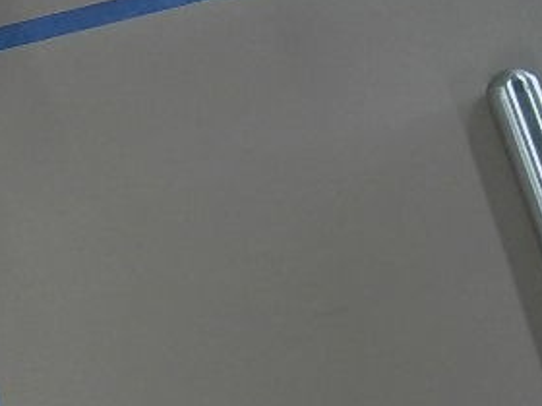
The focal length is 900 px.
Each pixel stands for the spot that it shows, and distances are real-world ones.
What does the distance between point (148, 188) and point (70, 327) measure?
66 mm

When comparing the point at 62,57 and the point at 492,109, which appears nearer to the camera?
the point at 62,57

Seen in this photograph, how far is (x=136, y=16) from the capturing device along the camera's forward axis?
0.39 metres

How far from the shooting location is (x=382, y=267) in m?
0.40

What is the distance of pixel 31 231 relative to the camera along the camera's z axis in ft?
1.20

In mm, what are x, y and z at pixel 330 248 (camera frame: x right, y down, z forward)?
(26, 20, 398)

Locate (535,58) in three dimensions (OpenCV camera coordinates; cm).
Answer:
(12.7, -6.9, 43.5)

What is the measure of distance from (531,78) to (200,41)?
0.497 ft

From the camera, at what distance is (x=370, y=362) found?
1.305 feet

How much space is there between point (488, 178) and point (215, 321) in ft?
0.47

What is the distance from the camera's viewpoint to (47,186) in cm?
37.0

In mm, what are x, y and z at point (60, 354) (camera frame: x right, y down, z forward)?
(-85, 62, 364)

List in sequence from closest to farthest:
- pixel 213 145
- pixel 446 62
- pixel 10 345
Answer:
1. pixel 10 345
2. pixel 213 145
3. pixel 446 62

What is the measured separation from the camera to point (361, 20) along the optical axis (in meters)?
0.41

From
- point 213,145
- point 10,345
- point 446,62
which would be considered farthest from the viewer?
point 446,62

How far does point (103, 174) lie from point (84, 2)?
0.246 ft

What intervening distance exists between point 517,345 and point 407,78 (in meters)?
0.13

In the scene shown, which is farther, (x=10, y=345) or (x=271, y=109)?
(x=271, y=109)

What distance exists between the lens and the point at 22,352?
36.1 cm

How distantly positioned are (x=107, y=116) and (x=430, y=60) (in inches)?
6.00

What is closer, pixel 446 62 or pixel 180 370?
pixel 180 370

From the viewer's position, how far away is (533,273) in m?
0.42

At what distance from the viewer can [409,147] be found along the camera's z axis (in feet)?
1.36
